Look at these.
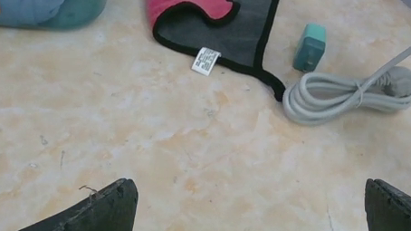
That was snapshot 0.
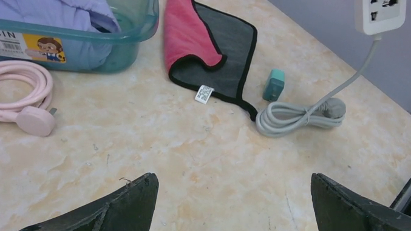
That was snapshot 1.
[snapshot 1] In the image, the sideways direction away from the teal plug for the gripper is left.
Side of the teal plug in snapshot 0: right.
